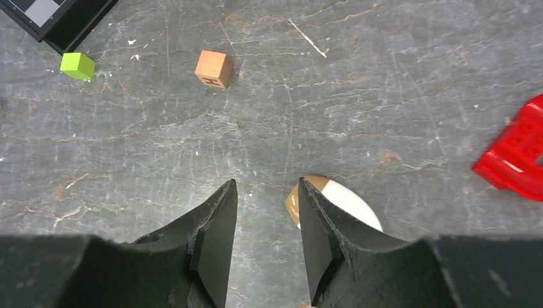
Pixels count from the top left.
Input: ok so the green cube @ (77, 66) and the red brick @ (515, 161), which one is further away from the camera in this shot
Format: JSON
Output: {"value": "green cube"}
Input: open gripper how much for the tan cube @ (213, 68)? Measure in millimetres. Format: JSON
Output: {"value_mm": 40}
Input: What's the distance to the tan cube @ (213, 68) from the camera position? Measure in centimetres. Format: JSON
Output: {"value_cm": 30.6}
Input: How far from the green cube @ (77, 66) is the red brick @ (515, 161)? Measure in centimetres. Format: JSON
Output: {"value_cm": 49.1}
